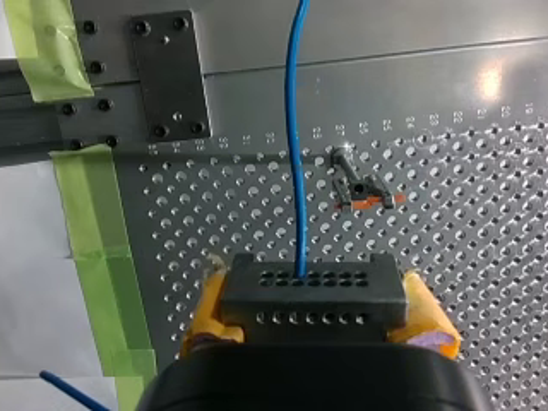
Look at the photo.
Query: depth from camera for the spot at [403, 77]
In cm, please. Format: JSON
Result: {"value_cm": 42.5}
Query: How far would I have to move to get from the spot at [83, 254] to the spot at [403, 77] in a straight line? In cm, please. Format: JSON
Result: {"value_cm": 31.7}
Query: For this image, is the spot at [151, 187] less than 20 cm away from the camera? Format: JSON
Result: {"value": false}
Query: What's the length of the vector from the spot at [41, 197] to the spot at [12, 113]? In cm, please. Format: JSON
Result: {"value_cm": 7.3}
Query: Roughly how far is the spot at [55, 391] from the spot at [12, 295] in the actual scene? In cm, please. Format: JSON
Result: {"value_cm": 10.4}
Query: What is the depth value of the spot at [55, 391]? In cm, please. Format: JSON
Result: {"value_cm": 50.7}
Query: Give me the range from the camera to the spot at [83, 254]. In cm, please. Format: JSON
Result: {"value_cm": 46.9}
